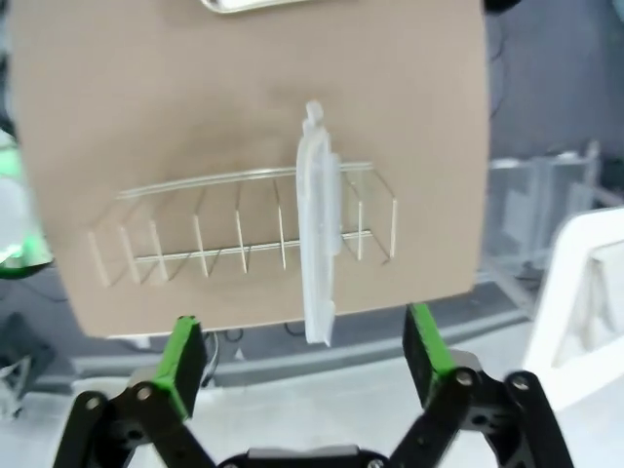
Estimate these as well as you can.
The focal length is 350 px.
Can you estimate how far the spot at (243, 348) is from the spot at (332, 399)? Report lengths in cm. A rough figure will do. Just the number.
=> 49
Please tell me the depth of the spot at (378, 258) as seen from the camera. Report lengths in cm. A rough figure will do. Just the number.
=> 46
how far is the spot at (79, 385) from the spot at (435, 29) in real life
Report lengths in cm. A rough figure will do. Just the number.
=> 210
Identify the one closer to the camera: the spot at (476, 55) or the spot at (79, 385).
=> spot at (476, 55)
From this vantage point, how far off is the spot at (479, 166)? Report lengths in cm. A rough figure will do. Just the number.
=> 42
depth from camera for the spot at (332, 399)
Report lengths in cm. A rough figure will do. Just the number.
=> 151
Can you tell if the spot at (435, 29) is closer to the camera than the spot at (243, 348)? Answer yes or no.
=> yes
